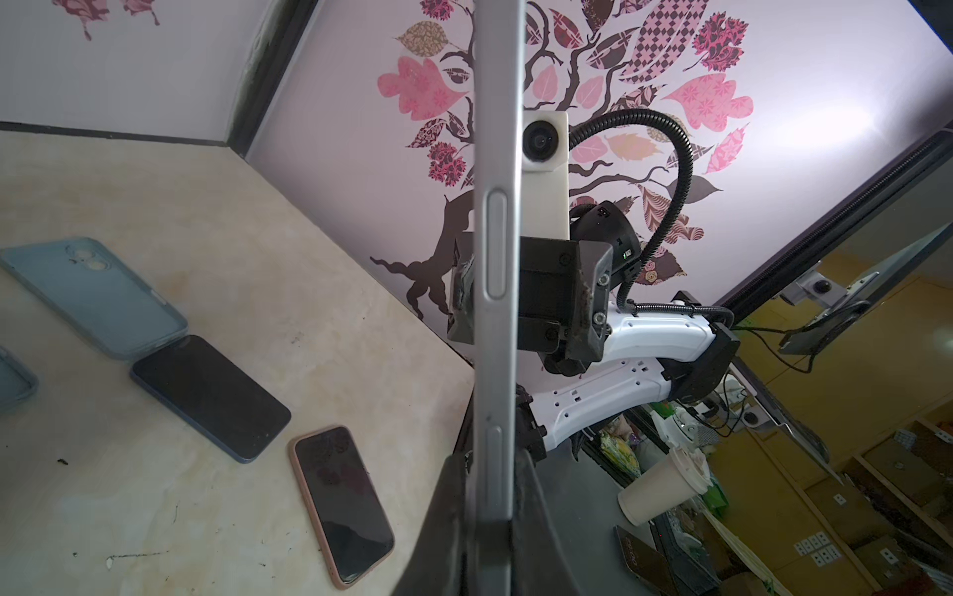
Query: Between saying the pink phone case at column 296, row 464 is on the photo's right and saying it is on the photo's left, which is accurate, the first or the second?
Result: The second.
Query: The dark phone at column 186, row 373 should sit in the middle of the final image. Trimming is not allowed, only adding canvas: which side, right or left?
Result: Left.
Query: Is the pixel column number of the dark phone higher than that of the image's centre column?
Result: No.
